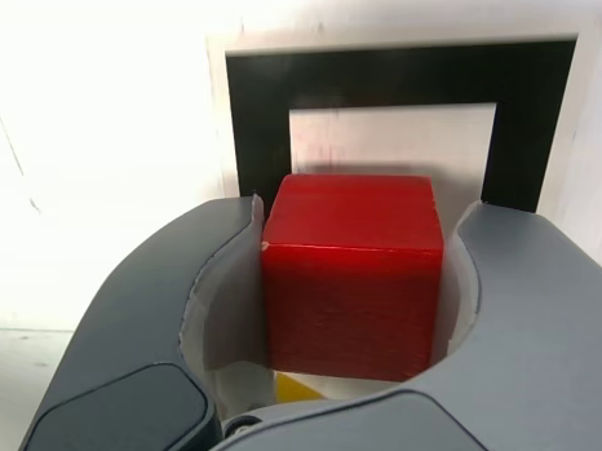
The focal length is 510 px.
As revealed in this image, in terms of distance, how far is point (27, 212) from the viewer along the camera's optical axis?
0.590 feet

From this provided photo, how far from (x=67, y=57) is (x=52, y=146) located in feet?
0.10

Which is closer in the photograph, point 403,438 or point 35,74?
point 403,438

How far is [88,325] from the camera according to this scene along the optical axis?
3.24 inches

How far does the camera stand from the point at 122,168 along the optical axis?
17.0 cm

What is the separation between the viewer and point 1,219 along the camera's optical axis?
18.2cm

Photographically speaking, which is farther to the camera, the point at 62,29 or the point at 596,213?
the point at 596,213

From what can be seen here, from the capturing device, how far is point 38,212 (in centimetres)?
18.0

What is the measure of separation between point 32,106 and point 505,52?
14.6 cm

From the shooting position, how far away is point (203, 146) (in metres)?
0.17

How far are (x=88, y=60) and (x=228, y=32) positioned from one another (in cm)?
4.5

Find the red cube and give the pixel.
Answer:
[350, 269]

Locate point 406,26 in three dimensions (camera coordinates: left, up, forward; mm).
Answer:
(-29, 55, 145)

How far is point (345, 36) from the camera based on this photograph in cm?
14.7

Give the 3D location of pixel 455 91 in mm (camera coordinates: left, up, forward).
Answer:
(-45, 39, 153)

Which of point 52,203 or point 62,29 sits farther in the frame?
point 52,203

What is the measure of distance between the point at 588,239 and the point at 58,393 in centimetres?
16.9

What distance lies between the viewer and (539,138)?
6.27 inches
